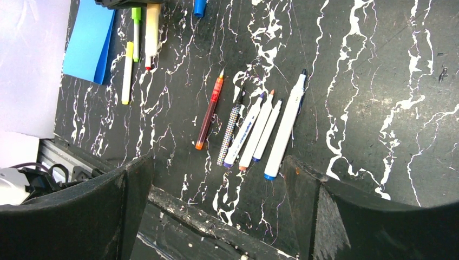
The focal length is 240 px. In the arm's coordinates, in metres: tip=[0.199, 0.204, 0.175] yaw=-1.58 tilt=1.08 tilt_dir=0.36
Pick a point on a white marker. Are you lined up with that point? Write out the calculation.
White marker: pixel (286, 127)
Spot straight below the gripper: (297, 156)
Error right in the picture ≈ -0.008 m
Error up in the picture ≈ 0.036 m
Picture right, in the arm's axes = (cos(yaw), sin(yaw)) = (cos(-1.58), sin(-1.58)) = (-0.009, -1.000)
Picture up, in the arm's axes = (-sin(yaw), cos(yaw)) = (1.000, -0.009)
Move = error right × picture right + error up × picture up = -0.008 × (-0.009, -1.000) + 0.036 × (1.000, -0.009) = (0.036, 0.008) m
Target = tip + move = (0.199, 0.204) + (0.036, 0.008) = (0.235, 0.212) m
Length of the move = √(0.036² + 0.008²) = 0.037 m
Lined up (within 0.02 m)? 0.037 ≥ 0.02, so no
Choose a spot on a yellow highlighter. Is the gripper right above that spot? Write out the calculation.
Yellow highlighter: pixel (129, 46)
Spot straight below the gripper: (297, 156)
Error right in the picture ≈ -0.317 m
Error up in the picture ≈ 0.216 m
Picture right, in the arm's axes = (cos(yaw), sin(yaw)) = (cos(-1.58), sin(-1.58)) = (-0.009, -1.000)
Picture up, in the arm's axes = (-sin(yaw), cos(yaw)) = (1.000, -0.009)
Move = error right × picture right + error up × picture up = -0.317 × (-0.009, -1.000) + 0.216 × (1.000, -0.009) = (0.219, 0.315) m
Target = tip + move = (0.199, 0.204) + (0.219, 0.315) = (0.418, 0.519) m
Length of the move = √(0.219² + 0.315²) = 0.384 m
Lined up (within 0.02 m)? 0.384 ≥ 0.02, so no
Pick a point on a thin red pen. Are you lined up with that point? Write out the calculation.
Thin red pen: pixel (217, 89)
Spot straight below the gripper: (297, 156)
Error right in the picture ≈ -0.111 m
Error up in the picture ≈ 0.099 m
Picture right, in the arm's axes = (cos(yaw), sin(yaw)) = (cos(-1.58), sin(-1.58)) = (-0.009, -1.000)
Picture up, in the arm's axes = (-sin(yaw), cos(yaw)) = (1.000, -0.009)
Move = error right × picture right + error up × picture up = -0.111 × (-0.009, -1.000) + 0.099 × (1.000, -0.009) = (0.100, 0.110) m
Target = tip + move = (0.199, 0.204) + (0.100, 0.110) = (0.299, 0.314) m
Length of the move = √(0.100² + 0.110²) = 0.149 m
Lined up (within 0.02 m)? 0.149 ≥ 0.02, so no
